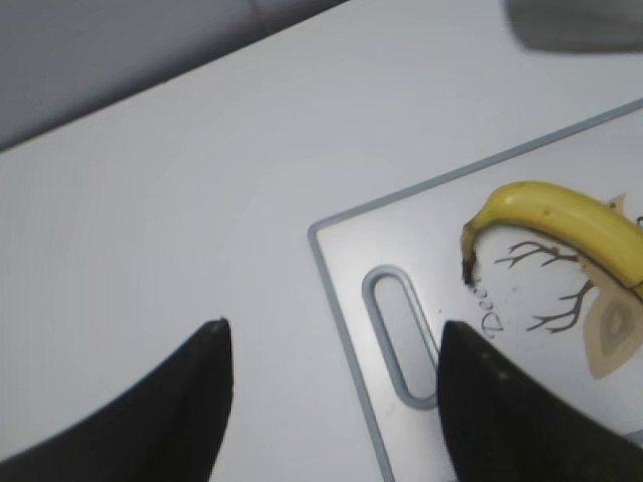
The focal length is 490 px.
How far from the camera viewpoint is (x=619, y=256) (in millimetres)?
330

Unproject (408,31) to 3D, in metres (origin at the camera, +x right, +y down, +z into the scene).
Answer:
(0.079, -0.183, 0.465)

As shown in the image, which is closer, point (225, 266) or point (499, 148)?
point (499, 148)

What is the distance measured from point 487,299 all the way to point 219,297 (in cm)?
22.1

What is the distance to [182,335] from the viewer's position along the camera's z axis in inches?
16.79

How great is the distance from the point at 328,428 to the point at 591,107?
0.33 metres

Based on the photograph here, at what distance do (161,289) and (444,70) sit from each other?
0.32 m

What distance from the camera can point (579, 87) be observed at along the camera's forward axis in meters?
0.41

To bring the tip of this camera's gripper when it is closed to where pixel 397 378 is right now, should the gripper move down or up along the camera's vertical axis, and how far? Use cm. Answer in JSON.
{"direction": "down", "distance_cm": 8.1}

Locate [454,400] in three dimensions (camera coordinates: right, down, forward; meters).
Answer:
(0.028, 0.037, 0.105)

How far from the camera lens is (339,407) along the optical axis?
0.38 metres

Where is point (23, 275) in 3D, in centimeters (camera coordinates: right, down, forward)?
(-29.4, 4.8, 48.6)

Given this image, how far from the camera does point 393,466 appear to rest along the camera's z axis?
353 millimetres

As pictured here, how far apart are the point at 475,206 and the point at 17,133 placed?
1.618ft

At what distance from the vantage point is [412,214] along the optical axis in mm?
405

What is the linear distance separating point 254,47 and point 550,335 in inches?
14.95

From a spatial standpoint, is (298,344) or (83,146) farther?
(83,146)

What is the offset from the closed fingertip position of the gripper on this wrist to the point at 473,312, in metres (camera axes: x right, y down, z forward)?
(0.110, 0.032, 0.250)

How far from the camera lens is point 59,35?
459 mm

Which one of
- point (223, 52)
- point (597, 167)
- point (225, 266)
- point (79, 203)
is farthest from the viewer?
point (223, 52)

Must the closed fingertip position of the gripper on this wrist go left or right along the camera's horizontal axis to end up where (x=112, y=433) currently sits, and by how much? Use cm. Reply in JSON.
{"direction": "left", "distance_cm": 3.3}

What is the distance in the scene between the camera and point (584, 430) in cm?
7.4

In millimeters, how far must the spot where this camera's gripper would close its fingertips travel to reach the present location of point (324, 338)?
282

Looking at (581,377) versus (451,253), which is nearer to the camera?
(581,377)

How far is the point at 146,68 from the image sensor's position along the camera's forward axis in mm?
526

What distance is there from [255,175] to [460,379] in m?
0.38

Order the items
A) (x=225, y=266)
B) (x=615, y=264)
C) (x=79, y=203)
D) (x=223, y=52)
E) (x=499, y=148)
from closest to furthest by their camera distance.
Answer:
(x=615, y=264) → (x=499, y=148) → (x=225, y=266) → (x=79, y=203) → (x=223, y=52)
